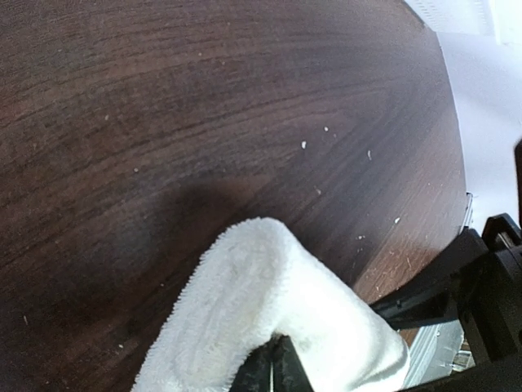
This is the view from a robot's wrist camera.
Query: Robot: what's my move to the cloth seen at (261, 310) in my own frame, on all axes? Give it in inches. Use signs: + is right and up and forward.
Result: (-0.1, 1.0, -0.2)
